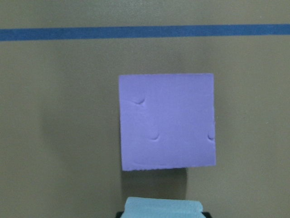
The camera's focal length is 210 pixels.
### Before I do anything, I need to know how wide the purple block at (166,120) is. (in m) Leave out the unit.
0.061

